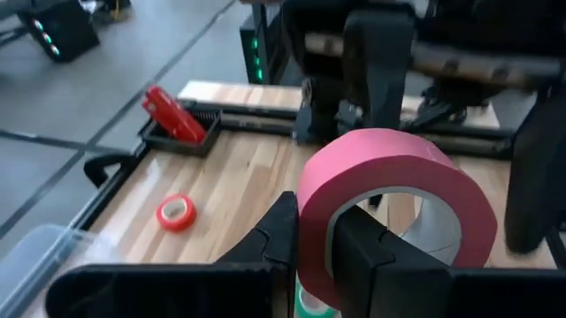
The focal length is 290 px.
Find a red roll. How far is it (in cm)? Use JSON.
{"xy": [175, 215], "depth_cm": 48.9}
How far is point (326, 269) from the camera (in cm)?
9.1
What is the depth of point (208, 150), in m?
0.60
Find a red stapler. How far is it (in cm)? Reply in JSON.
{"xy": [164, 109], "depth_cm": 58.5}
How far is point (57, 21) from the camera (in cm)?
274.9
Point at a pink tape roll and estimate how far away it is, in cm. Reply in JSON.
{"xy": [378, 158], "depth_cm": 7.7}
